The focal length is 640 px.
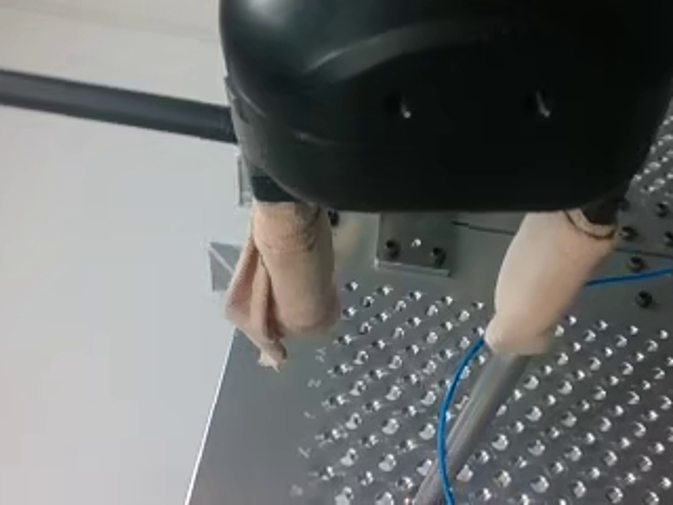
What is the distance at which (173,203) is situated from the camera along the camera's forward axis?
478 millimetres

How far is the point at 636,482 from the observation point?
328 mm

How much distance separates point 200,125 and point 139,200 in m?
0.092

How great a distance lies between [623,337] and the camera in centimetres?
39.0

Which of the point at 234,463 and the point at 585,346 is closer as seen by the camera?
the point at 234,463

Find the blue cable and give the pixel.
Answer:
(444, 419)

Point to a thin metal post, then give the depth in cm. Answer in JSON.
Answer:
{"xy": [478, 411], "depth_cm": 21.9}

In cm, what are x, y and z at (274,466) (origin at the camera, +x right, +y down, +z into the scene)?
(-3.1, 10.7, 32.0)

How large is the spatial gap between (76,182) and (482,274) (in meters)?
0.297

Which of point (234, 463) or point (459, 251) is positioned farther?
point (459, 251)

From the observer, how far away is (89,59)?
0.617 m

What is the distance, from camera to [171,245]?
0.450 m

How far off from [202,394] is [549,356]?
20.6 centimetres

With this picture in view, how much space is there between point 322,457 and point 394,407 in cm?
4.9

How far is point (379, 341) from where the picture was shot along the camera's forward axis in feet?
1.227

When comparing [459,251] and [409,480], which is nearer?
[409,480]

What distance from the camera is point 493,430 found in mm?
343

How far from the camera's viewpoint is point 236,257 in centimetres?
42.3

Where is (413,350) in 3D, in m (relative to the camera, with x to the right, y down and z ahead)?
(0.045, 0.058, 0.374)
